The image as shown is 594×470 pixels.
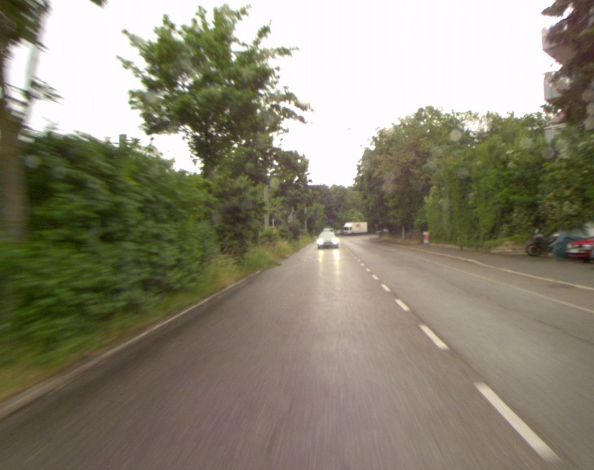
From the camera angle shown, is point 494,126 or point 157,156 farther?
point 494,126

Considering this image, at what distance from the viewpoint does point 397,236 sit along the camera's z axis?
65.4m

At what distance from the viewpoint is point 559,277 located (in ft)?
49.5

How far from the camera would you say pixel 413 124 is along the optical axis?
175 feet

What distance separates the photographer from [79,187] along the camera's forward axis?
22.6ft

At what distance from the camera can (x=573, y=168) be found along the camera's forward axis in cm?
2038

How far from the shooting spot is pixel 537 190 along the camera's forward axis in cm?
2251

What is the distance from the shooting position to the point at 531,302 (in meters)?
10.7

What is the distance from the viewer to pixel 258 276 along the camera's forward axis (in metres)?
18.9

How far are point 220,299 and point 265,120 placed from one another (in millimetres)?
7004

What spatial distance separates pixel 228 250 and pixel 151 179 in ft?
28.2

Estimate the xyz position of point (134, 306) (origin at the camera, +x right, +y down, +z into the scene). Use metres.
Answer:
(-2.67, 1.19, 8.40)

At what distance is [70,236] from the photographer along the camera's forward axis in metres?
7.15

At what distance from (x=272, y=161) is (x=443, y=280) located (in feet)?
38.5

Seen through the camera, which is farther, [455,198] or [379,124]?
[379,124]

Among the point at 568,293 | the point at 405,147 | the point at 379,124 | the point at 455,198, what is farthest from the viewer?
the point at 379,124

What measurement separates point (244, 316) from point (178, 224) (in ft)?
8.60

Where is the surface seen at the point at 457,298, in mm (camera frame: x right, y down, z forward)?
(3896, 1526, 11568)

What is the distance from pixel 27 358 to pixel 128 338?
75.2 inches

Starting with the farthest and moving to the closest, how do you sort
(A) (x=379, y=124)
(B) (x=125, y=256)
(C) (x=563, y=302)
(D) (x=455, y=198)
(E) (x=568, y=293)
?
(A) (x=379, y=124) → (D) (x=455, y=198) → (E) (x=568, y=293) → (C) (x=563, y=302) → (B) (x=125, y=256)

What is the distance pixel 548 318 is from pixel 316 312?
444 centimetres

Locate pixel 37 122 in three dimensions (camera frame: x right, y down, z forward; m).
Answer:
(-3.50, -1.53, 6.97)

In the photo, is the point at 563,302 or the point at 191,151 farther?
the point at 191,151
